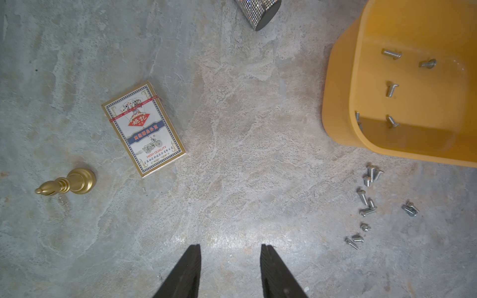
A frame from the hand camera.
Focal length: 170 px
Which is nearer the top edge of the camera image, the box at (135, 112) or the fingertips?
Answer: the box at (135, 112)
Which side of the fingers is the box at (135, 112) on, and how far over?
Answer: left: 109 mm
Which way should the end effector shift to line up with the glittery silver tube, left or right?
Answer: right
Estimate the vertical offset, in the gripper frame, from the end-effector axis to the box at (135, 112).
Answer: up: 43 mm
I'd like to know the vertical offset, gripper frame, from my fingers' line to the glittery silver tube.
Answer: up: 137 mm
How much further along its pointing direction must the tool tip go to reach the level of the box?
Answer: around 123 mm
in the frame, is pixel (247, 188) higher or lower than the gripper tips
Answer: higher
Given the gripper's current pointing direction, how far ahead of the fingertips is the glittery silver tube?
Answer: around 166 mm
